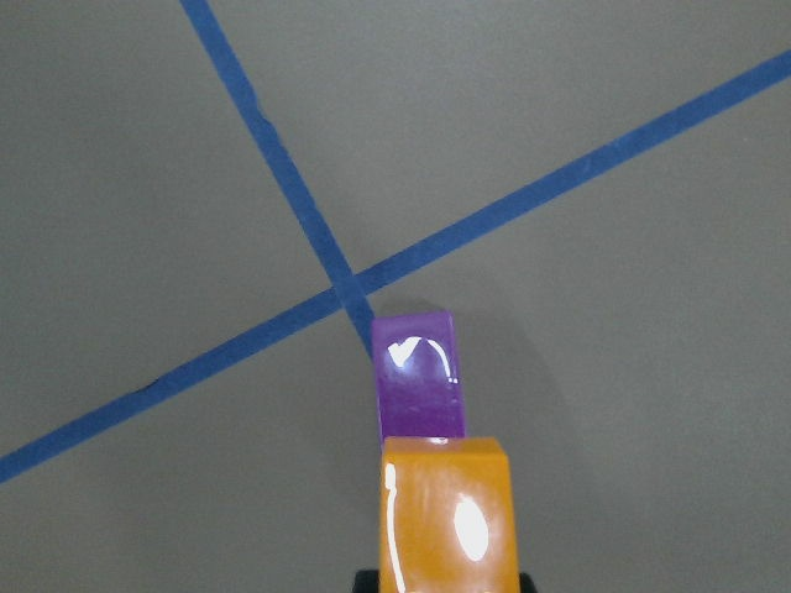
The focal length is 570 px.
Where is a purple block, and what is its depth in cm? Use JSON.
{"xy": [417, 388], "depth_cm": 20.8}
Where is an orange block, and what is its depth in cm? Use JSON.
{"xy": [445, 512], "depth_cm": 14.0}
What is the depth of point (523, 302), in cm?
23.3
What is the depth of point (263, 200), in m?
0.238
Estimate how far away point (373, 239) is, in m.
0.236
